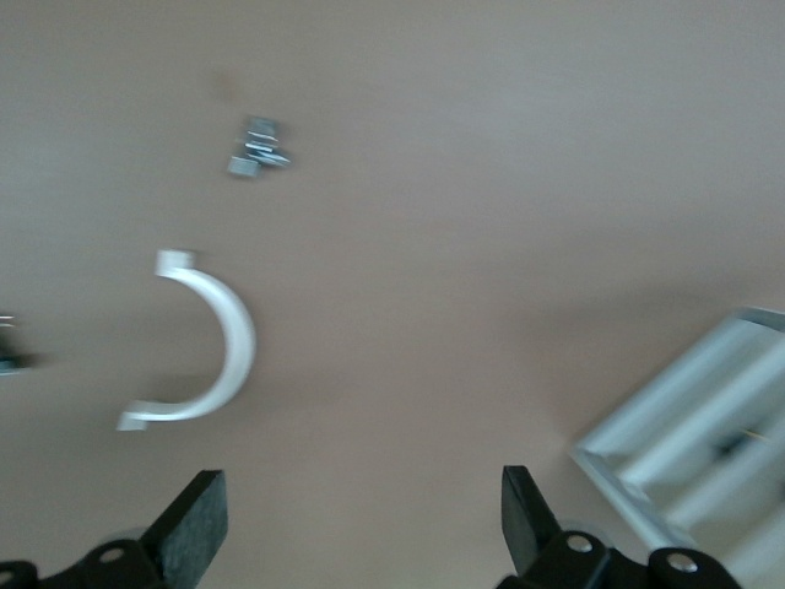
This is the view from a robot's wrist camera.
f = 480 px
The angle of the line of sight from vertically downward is 14 degrees.
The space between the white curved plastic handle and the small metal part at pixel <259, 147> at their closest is 9 cm.
